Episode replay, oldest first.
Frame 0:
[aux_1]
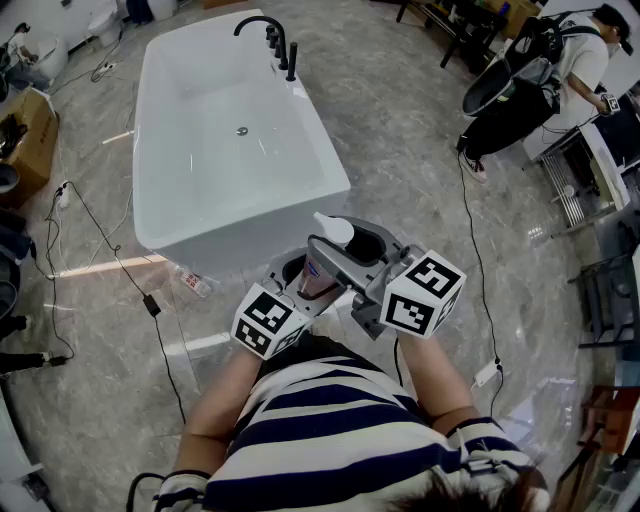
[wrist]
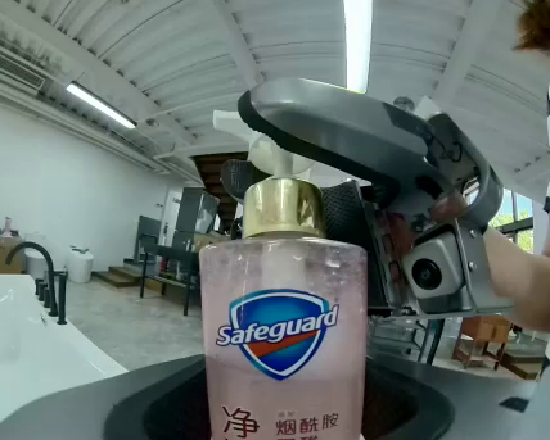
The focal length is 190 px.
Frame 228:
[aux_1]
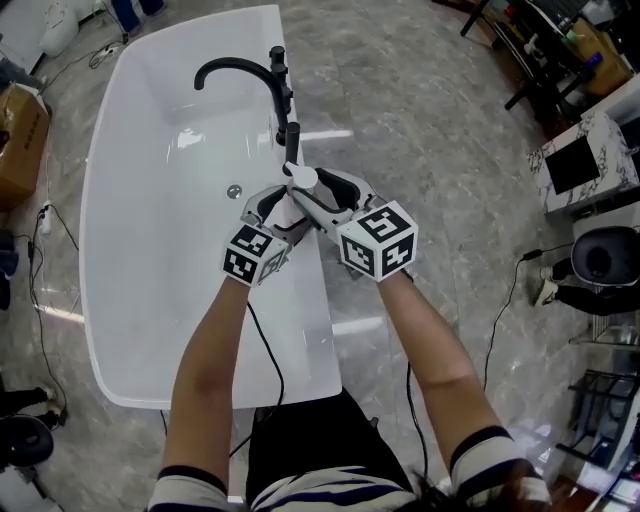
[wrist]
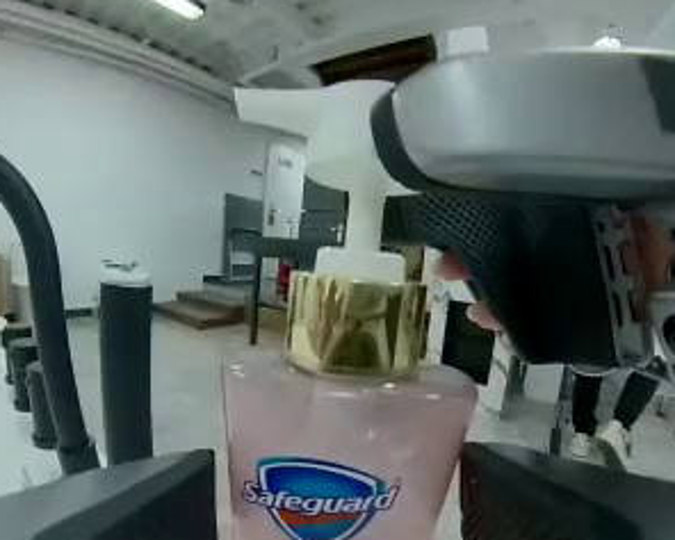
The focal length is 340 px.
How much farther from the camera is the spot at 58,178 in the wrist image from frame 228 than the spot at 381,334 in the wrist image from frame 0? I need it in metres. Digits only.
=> 0.7
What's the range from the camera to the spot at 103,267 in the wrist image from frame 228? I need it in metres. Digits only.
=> 2.8
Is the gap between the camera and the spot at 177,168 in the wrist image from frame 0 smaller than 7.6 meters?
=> yes
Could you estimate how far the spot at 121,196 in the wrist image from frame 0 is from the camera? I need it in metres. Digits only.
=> 3.5
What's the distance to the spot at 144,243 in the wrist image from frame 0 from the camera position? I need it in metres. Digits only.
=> 4.0
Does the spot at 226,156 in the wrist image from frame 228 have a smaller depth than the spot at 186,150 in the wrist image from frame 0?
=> no
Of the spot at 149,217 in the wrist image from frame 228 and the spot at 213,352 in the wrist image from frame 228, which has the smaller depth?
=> spot at 213,352 in the wrist image from frame 228
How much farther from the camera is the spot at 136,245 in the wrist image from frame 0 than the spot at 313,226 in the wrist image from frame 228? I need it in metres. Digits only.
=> 0.7
